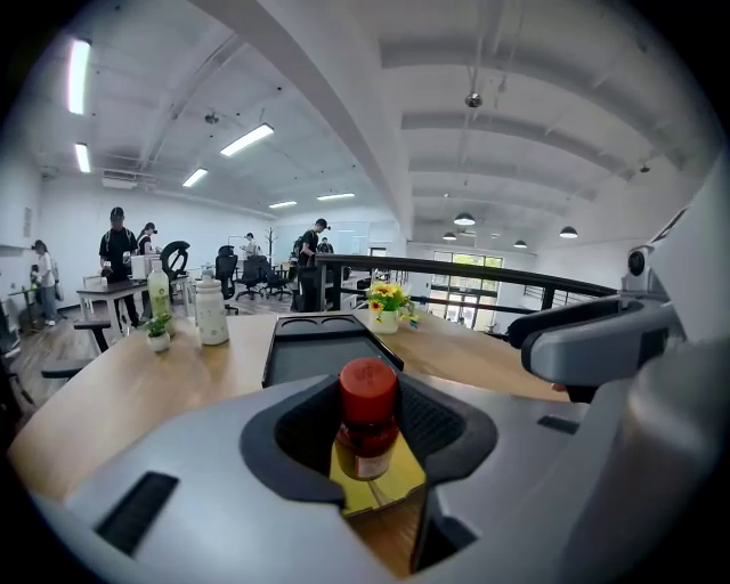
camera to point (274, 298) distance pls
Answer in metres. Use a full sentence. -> Along the camera's viewing axis, point (274, 298) is 3.7 metres out.
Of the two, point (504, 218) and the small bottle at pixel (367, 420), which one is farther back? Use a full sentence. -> Of point (504, 218) and the small bottle at pixel (367, 420), the one sitting further away is point (504, 218).
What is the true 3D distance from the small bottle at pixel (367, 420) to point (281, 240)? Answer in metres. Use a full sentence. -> The distance separating the small bottle at pixel (367, 420) and point (281, 240) is roughly 6.3 metres.
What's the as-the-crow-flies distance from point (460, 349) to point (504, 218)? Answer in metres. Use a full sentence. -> The distance from point (460, 349) to point (504, 218) is 6.9 metres.
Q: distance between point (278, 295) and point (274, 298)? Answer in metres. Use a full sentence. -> The segment joining point (278, 295) and point (274, 298) has a length of 0.3 metres.
